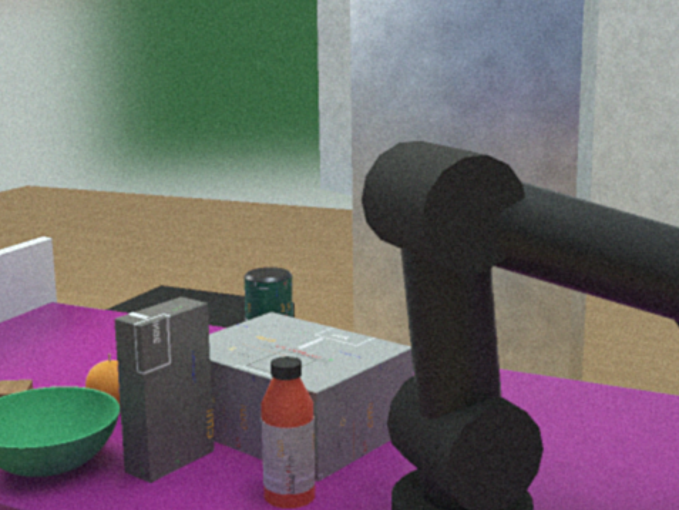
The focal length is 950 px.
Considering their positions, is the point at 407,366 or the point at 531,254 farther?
the point at 407,366

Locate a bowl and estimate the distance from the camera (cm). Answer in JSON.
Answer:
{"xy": [43, 426], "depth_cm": 106.8}

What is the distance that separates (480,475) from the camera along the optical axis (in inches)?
32.39

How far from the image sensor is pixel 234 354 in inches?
41.86

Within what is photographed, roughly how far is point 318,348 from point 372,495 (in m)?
0.19

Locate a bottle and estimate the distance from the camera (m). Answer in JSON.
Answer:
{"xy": [288, 436], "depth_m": 0.907}

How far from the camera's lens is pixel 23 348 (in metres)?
1.37

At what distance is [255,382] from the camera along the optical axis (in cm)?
100.7

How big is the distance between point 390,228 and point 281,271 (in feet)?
1.73

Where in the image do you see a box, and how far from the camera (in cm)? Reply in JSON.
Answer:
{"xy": [164, 388], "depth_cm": 96.9}

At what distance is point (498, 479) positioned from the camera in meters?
0.83

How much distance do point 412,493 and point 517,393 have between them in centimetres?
35.8

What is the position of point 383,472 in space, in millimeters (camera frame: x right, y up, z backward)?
(45, -225, -1000)

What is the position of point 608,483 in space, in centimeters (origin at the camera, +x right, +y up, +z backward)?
(26.6, -22.7, -97.9)

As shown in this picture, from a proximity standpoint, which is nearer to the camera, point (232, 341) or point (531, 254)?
point (531, 254)

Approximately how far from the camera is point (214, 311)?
2.73 m

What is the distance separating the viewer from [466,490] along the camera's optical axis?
820 millimetres

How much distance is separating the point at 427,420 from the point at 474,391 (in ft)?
0.17

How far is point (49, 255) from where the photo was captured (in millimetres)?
1584
